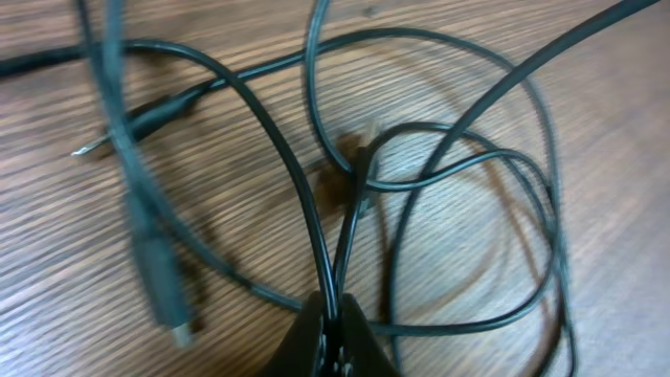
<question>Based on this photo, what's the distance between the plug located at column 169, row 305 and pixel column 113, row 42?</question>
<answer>approx. 7.4 cm</answer>
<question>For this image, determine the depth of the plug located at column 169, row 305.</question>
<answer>approx. 8.7 cm</answer>
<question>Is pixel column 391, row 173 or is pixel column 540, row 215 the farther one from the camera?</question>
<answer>pixel column 540, row 215</answer>
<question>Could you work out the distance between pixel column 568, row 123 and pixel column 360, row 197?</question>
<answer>approx. 14.8 cm</answer>
